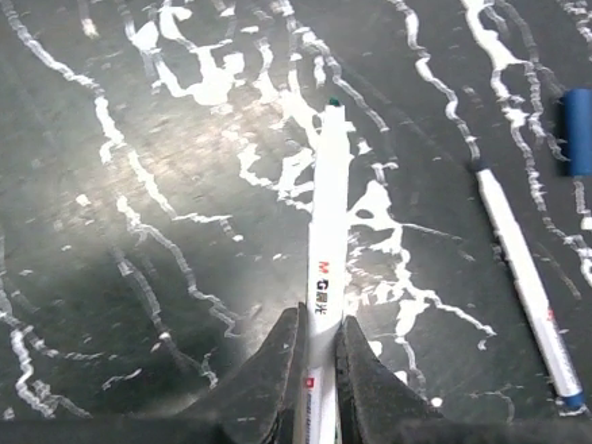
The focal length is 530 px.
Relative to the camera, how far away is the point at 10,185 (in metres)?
0.19

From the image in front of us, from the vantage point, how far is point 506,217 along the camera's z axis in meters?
0.24

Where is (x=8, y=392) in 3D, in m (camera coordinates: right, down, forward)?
(-0.103, 0.061, 0.191)

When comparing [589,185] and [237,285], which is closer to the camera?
[237,285]

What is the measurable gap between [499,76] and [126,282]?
0.629 feet

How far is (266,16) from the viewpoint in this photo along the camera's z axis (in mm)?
221

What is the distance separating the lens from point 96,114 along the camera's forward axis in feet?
0.67

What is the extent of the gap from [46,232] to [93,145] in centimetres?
3.6

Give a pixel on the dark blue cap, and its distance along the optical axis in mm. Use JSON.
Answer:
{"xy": [577, 131], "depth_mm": 254}

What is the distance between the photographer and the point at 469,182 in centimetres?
24.6

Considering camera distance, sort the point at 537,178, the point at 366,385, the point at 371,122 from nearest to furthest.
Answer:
1. the point at 366,385
2. the point at 371,122
3. the point at 537,178

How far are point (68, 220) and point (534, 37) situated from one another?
22.7 cm

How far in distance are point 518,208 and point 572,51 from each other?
0.09m

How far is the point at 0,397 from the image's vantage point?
0.19m

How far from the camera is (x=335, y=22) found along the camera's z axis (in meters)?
0.23

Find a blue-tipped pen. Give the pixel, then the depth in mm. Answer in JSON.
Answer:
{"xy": [527, 285], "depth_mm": 245}

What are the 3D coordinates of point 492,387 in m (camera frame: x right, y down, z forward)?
(0.095, 0.081, 0.247)

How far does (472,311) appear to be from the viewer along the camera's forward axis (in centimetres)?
24.5

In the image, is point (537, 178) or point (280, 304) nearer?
point (280, 304)
